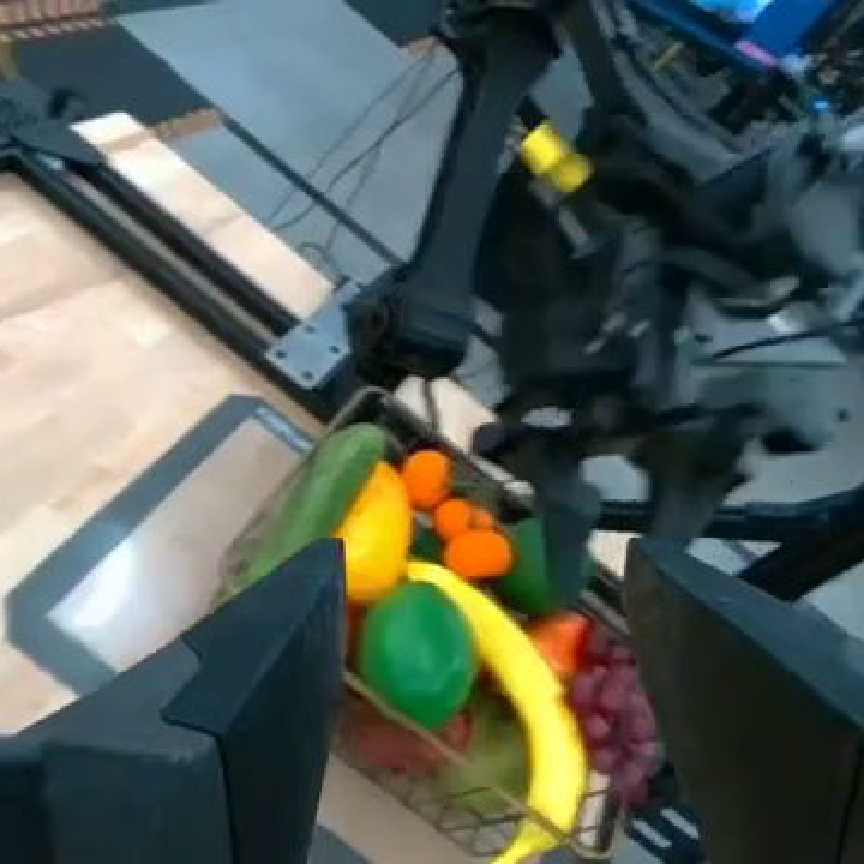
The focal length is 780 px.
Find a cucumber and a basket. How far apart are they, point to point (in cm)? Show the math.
Cucumber: pixel (327, 483), depth ≈ 48.4 cm
Basket: pixel (478, 824), depth ≈ 53.5 cm
Difference across the image ≈ 25.8 cm
Depth difference = 53.5 − 48.4 = 5.1 cm
Distance = √(difference across the image² + depth difference²) = √(25.8² + 5.1²) = 26.3 cm
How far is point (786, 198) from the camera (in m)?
0.344
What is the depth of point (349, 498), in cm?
49.1
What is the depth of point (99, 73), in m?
2.269
